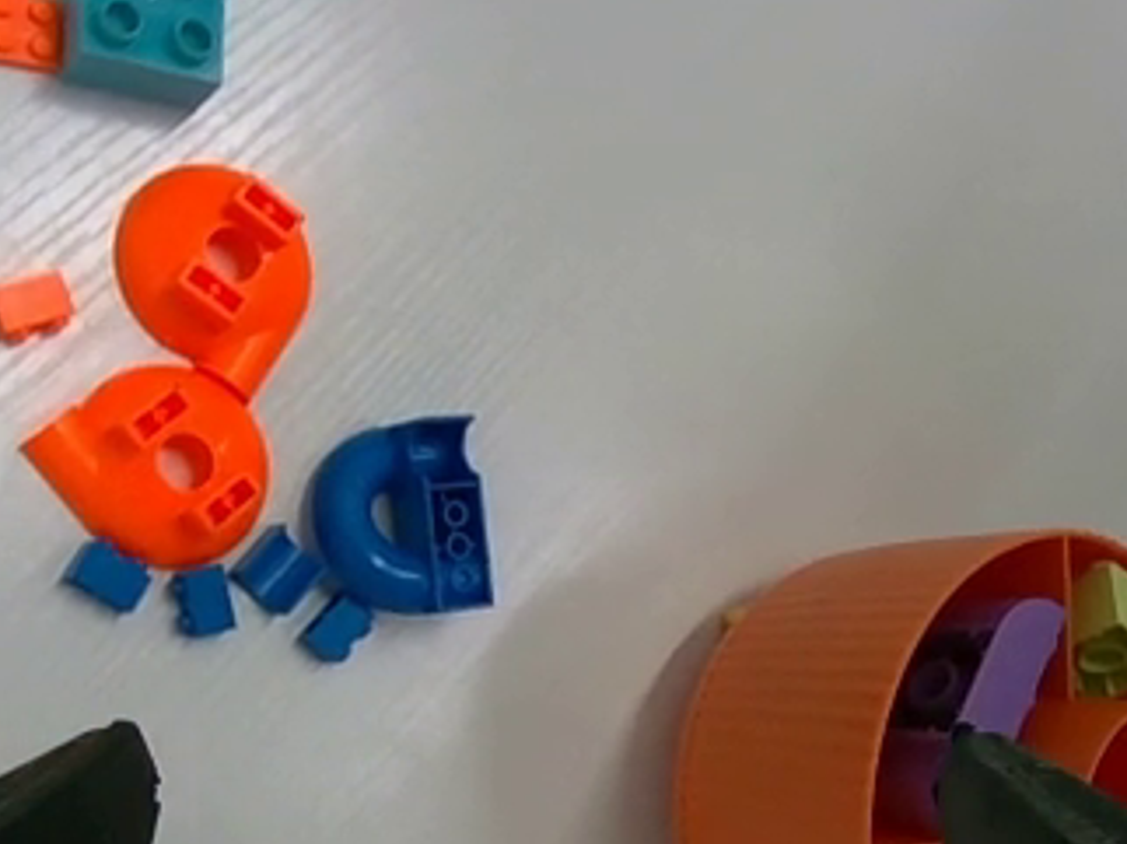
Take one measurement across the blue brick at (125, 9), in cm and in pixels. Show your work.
Real size ~ 3.3 cm
Endpoints: (69, 7), (223, 13)
Apparent size = sqrt((223 - 69)**2 + (13 - 7)**2) = 154 px
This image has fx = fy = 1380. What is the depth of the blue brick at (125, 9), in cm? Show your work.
Distance = focal length * real size / apparent size = 1380 * 3.3 / 154 = 29.6 cm
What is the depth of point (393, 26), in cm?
35.2
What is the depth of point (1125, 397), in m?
0.516
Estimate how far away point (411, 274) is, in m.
0.353
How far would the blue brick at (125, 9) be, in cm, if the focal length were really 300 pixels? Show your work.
Distance = focal length * real size / apparent size = 300 * 3.3 / 154 = 6.4 cm
